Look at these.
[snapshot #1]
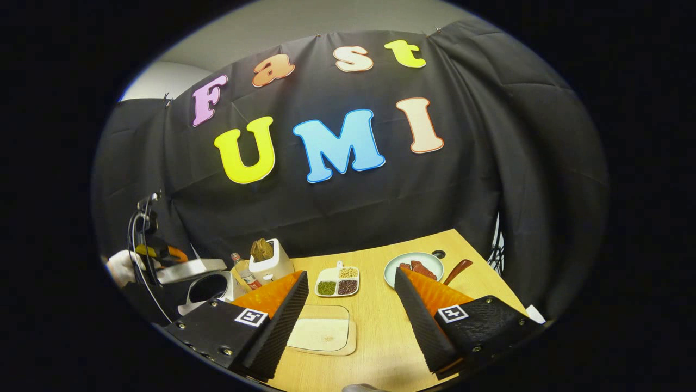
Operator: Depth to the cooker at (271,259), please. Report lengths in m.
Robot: 0.510
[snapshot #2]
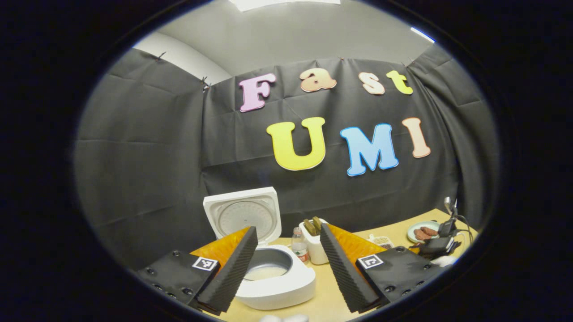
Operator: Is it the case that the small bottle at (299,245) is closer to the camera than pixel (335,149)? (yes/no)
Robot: yes
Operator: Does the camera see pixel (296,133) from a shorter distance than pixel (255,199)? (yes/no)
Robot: no
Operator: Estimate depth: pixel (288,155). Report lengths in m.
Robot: 0.858
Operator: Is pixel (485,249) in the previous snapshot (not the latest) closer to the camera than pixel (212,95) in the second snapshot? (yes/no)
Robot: yes
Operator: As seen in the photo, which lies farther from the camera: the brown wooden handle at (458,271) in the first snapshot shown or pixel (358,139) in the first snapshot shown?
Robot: pixel (358,139) in the first snapshot shown
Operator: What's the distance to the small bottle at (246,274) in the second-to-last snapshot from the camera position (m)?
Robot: 0.491
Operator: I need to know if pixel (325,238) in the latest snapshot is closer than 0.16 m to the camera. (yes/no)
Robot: yes
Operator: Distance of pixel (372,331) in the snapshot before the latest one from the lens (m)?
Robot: 0.330
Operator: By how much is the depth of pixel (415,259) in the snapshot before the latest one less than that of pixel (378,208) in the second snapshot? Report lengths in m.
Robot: 0.165
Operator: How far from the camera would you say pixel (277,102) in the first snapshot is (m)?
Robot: 0.629
